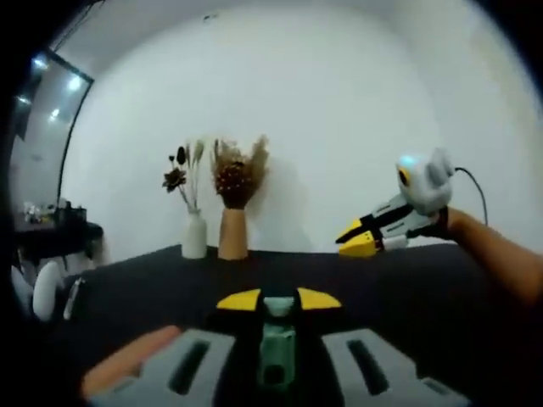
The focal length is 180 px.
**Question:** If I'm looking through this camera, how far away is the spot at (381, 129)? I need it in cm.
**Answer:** Around 57.4cm.

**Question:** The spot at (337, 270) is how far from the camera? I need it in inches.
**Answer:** Roughly 15.4in.

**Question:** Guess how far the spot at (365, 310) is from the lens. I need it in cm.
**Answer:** 19.9cm from the camera.

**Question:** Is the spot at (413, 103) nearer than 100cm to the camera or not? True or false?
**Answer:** true

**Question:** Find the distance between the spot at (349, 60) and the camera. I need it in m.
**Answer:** 0.590m, roughly.

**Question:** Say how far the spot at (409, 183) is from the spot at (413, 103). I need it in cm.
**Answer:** Approximately 78.1cm.

